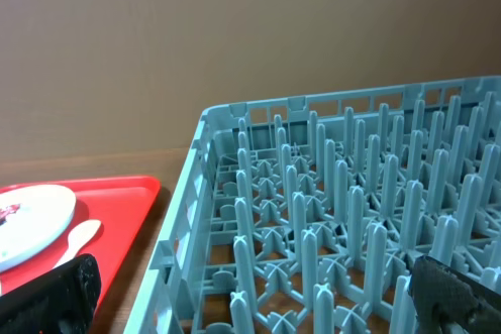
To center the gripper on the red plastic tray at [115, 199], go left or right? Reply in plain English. To center on the red plastic tray at [115, 199], the arm must translate left.
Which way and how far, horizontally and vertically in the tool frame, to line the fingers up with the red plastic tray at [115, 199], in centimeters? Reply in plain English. The alignment correction needed for the red plastic tray at [115, 199] in the gripper frame is 21.1 cm to the left and 19.6 cm down.
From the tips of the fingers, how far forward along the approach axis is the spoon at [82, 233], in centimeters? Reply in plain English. Depth-wise, along the approach, the spoon at [82, 233] lies in front of the fingers by 25.9 cm.
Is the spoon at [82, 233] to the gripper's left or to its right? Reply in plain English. For alignment with the spoon at [82, 233], the direction of travel is left.
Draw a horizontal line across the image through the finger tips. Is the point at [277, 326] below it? Yes.
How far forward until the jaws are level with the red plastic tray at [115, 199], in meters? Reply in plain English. The approach depth from the fingertips to the red plastic tray at [115, 199] is about 0.340 m.
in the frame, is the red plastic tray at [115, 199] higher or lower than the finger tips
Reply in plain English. The red plastic tray at [115, 199] is higher in the frame.
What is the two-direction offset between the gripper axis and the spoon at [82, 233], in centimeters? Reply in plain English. The alignment correction needed for the spoon at [82, 233] in gripper coordinates is 22.1 cm to the left and 19.5 cm down.
